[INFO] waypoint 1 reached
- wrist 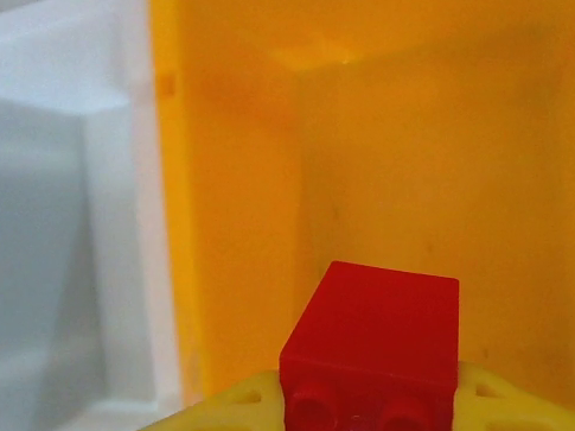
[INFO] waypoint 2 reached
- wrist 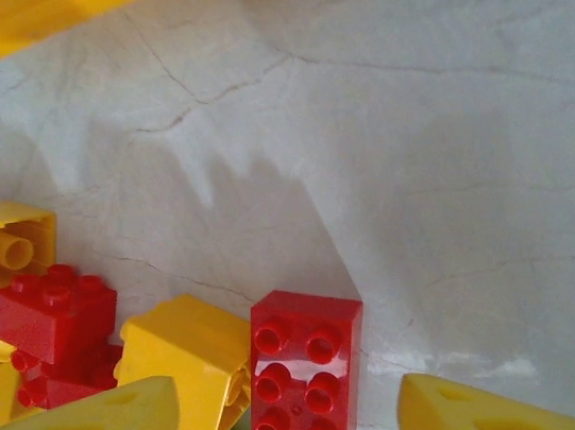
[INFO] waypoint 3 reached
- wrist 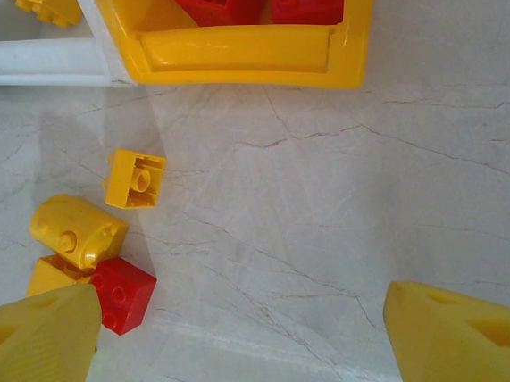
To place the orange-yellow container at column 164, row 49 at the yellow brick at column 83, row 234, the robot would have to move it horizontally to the left in the image.
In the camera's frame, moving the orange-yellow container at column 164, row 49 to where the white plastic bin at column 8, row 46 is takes 10 cm to the left, 1 cm up and 4 cm forward.
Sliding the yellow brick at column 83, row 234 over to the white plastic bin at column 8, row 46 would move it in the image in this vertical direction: up.
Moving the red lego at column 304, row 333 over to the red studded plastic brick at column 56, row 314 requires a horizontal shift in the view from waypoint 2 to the left.
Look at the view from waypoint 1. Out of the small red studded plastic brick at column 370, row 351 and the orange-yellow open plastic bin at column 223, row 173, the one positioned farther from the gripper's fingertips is the orange-yellow open plastic bin.
